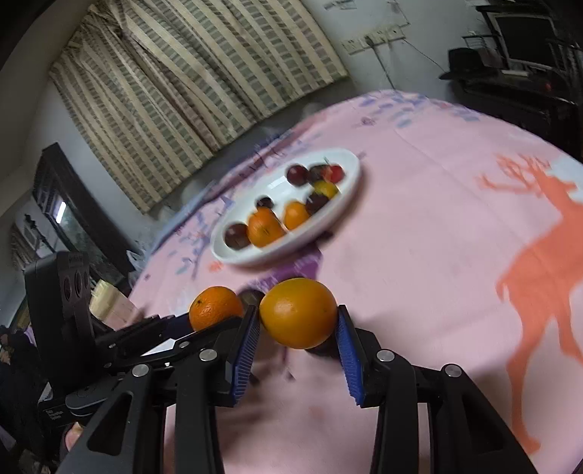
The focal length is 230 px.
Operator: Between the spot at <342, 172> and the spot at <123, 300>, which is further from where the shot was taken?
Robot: The spot at <123, 300> is the more distant one.
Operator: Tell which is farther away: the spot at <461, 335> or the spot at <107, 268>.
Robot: I think the spot at <107, 268>.
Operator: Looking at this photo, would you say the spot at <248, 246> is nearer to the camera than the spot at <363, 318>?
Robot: Nope.
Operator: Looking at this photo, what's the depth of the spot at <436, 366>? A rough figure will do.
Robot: Looks like 0.10 m.
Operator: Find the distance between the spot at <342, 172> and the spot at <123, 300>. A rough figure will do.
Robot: Just about 0.48 m.
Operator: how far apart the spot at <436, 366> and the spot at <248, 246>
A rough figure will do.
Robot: Close to 0.29 m.
